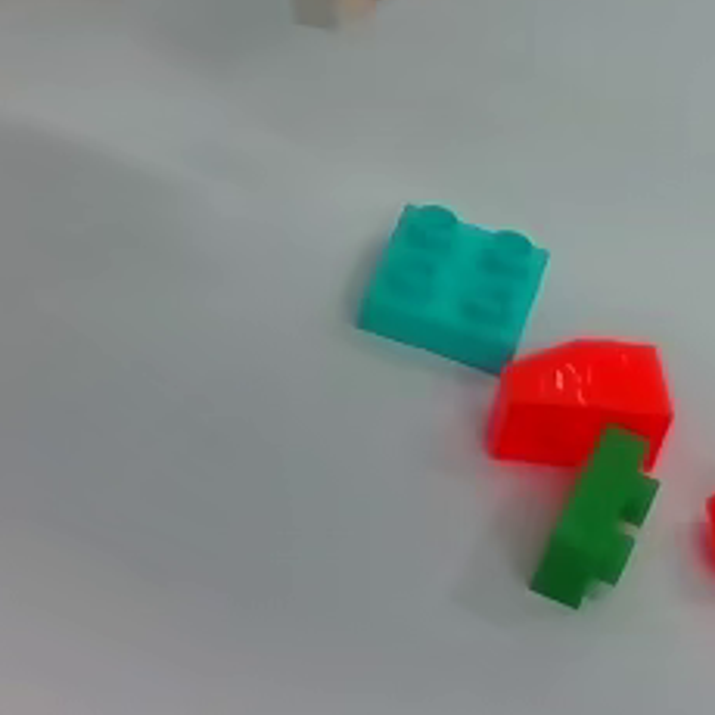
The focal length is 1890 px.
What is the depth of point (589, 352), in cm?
34.8
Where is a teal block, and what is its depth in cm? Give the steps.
Position in the image: (449, 293)
Edges: (382, 261), (529, 312)
Size in pixels = sqrt((529 - 382)**2 + (312 - 261)**2) = 156 px
Real size ~ 3.0 cm
Distance from the camera = focal length * real size / size in pixels = 1890 * 3.0 / 156 = 36.3 cm
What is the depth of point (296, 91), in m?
0.418
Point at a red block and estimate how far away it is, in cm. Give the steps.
Position in the image: (561, 396)
Edges: (499, 400), (670, 405)
Size in pixels = sqrt((670 - 499)**2 + (405 - 400)**2) = 171 px
Real size ~ 3.1 cm
Distance from the camera = focal length * real size / size in pixels = 1890 * 3.1 / 171 = 34.3 cm
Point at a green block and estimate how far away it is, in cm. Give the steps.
Position in the image: (589, 551)
Edges: (564, 605), (639, 438)
Size in pixels = sqrt((639 - 564)**2 + (605 - 438)**2) = 183 px
Real size ~ 3.3 cm
Distance from the camera = focal length * real size / size in pixels = 1890 * 3.3 / 183 = 34.1 cm
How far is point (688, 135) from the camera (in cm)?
43.5
